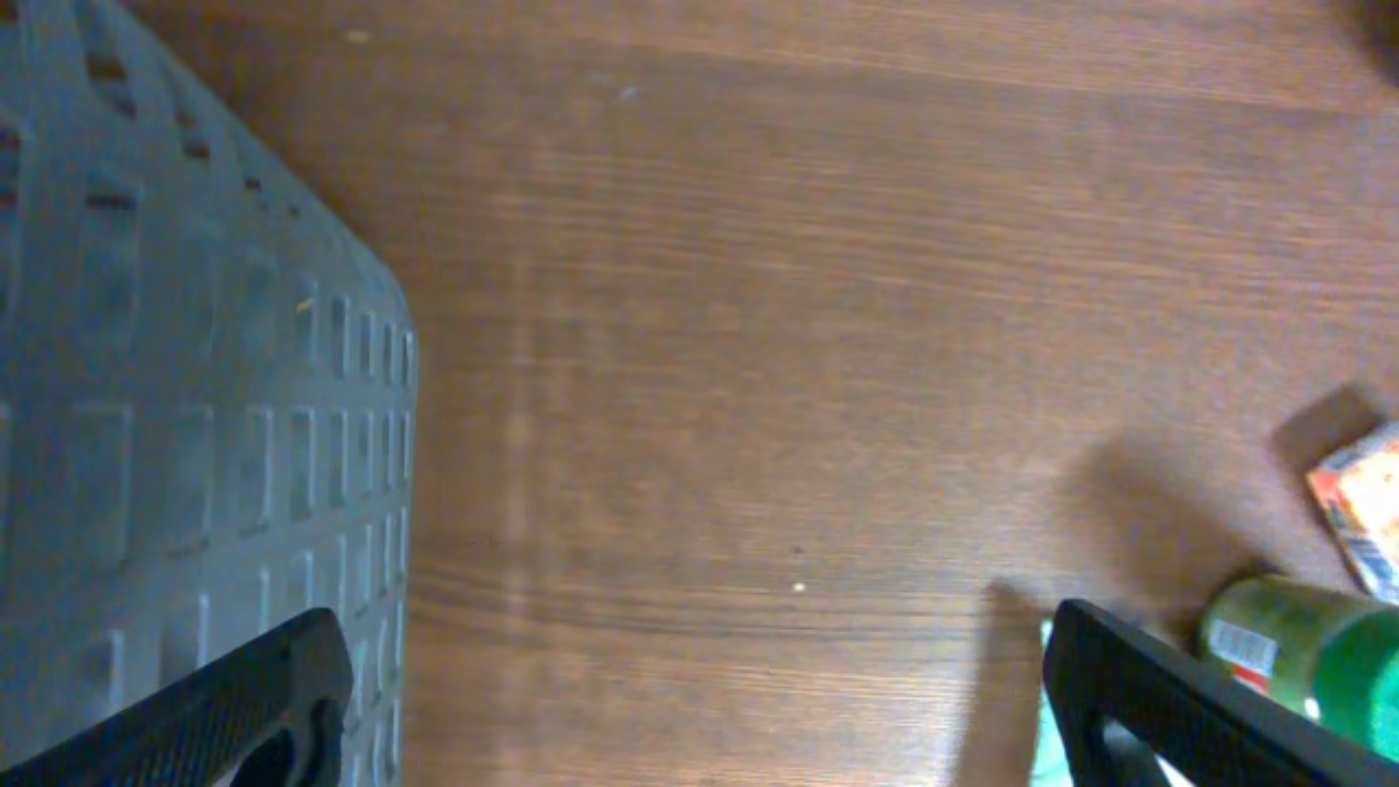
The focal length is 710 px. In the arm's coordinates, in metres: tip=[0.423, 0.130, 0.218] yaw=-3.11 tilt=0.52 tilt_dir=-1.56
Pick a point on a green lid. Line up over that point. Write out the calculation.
Green lid: pixel (1358, 665)
Spot straight below the gripper: (690, 502)
Error right in the image ≈ 0.242 m
Error up in the image ≈ -0.051 m
Image right, in the arm's axes = (cos(yaw), sin(yaw)) = (cos(-3.11), sin(-3.11)) = (-1.000, -0.032)
Image up, in the arm's axes = (-sin(yaw), cos(yaw)) = (0.032, -1.000)
Move = error right * image right + error up * image up = 0.242 * (-1.000, -0.032) + (-0.051) * (0.032, -1.000) = (-0.244, 0.043) m
New position = tip + move = (0.423, 0.130) + (-0.244, 0.043) = (0.179, 0.173) m
Distance to move = sqrt((-0.244)^2 + 0.043^2) = 0.248 m
Lined up already (within 0.02 m)? 0.248 >= 0.02, so no
